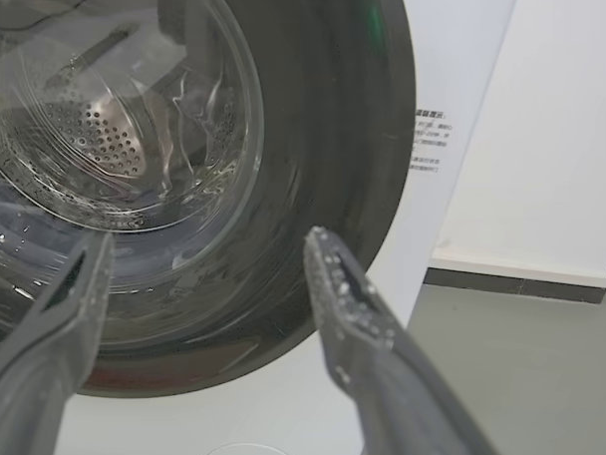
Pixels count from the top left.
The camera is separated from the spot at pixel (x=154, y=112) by 41cm.
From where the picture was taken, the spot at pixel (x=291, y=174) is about 37cm away.
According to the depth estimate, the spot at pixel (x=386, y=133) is 34cm from the camera.
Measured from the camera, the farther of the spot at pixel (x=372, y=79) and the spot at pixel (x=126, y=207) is the spot at pixel (x=126, y=207).
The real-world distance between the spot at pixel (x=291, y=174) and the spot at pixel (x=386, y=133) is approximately 7cm.
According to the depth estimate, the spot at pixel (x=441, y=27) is 36cm from the camera.
